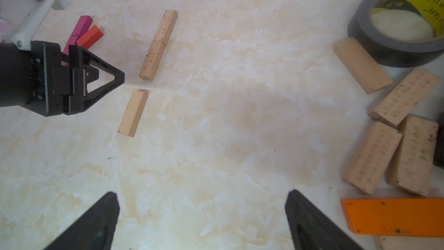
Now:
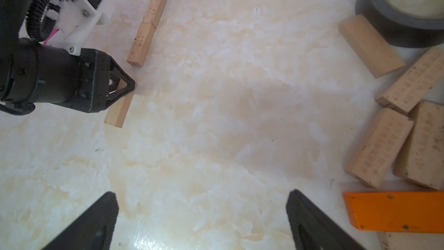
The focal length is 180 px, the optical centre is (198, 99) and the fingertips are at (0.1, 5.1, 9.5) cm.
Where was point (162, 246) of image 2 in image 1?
out of view
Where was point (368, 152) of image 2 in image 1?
[362, 161]
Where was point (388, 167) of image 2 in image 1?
[381, 176]
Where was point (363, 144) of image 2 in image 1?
[357, 154]
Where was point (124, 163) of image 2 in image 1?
[135, 170]
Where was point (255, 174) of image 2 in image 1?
[259, 182]
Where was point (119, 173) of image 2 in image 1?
[130, 180]
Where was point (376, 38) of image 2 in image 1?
[366, 58]
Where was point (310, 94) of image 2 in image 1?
[308, 108]
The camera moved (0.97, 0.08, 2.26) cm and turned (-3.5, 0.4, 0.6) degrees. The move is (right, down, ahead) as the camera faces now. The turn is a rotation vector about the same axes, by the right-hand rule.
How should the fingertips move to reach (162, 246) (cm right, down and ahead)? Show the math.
Same point in image 1: out of view, so can't triangulate
Depth by eye ~ 21.9 cm
Right of the camera ~ -4.4 cm
Down from the camera ~ 16.8 cm
From the fingertips = (right, down, depth) - fingertips = (-4.4, 16.8, 21.9) - (0.1, 5.1, 9.5) = (-4.5, 11.7, 12.4) cm
Between the fingers? no
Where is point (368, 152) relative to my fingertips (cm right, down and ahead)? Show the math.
Same point in image 1: (362, 161)
Lens distortion: small, but non-square pixels can throw off triangulation
Depth by eye ~ 18.2 cm
Right of the camera ~ 17.3 cm
Down from the camera ~ 5.0 cm
From the fingertips = (right, down, depth) - fingertips = (17.3, 5.0, 18.2) - (0.1, 5.1, 9.5) = (17.2, -0.1, 8.7) cm
Between the fingers? no
